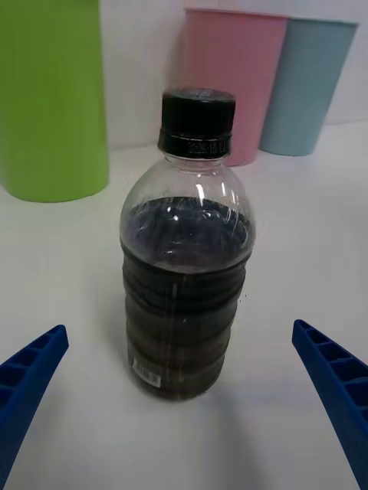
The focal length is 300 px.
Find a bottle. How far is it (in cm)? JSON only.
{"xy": [186, 253], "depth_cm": 12.8}
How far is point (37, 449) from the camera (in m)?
0.17
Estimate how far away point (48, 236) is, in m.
0.33
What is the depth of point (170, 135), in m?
0.12
